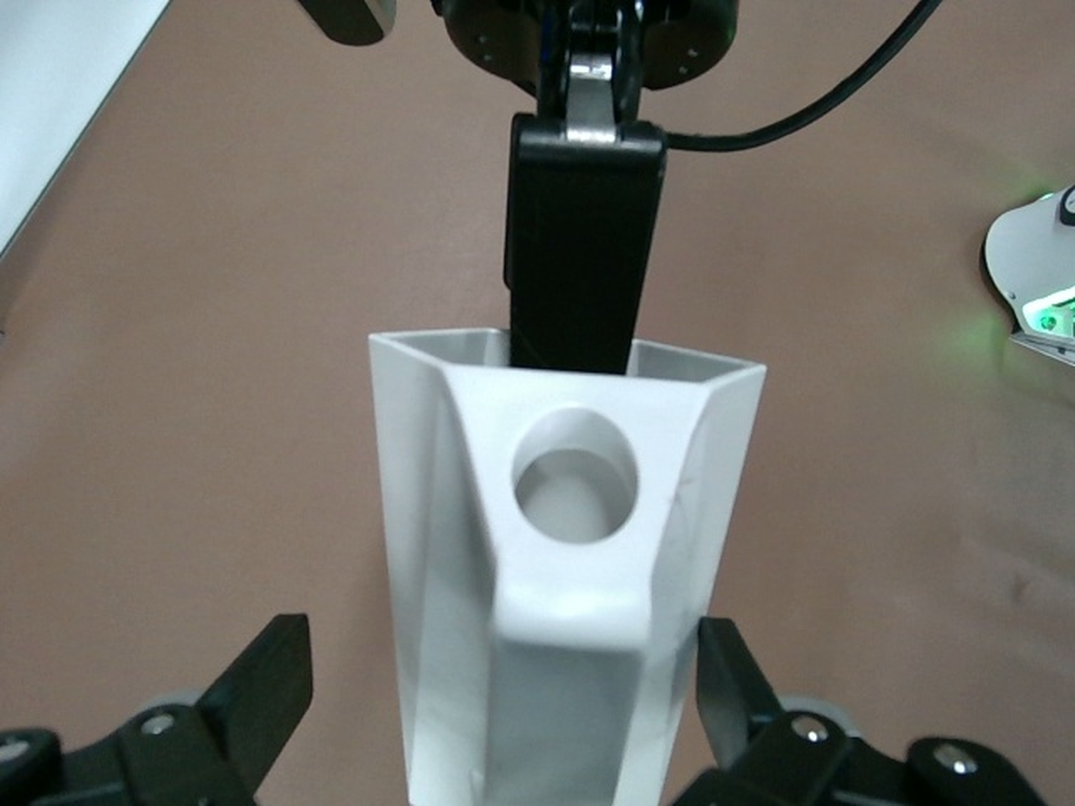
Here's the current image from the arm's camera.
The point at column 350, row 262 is 0.0 cm above the floor.
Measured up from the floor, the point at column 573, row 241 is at 45.3 cm.
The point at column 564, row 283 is 44.4 cm above the floor.
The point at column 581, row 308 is 44.0 cm above the floor.
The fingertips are 43.2 cm off the floor.
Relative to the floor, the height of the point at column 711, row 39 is 45.2 cm.
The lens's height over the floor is 60.6 cm.
